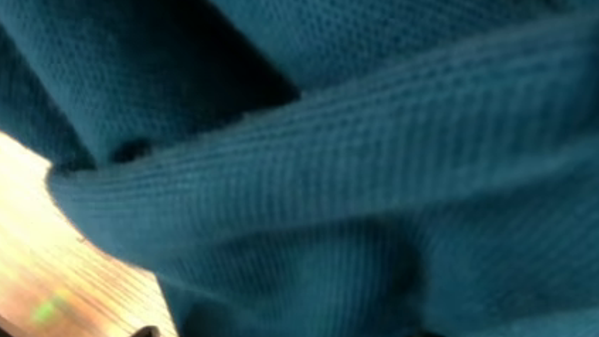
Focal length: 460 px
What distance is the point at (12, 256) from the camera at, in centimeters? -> about 32 cm
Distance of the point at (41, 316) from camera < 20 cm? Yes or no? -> no
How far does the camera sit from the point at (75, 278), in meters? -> about 0.29 m
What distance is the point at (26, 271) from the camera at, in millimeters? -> about 316 mm
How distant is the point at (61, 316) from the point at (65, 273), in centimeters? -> about 5 cm
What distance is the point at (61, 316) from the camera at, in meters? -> about 0.32 m
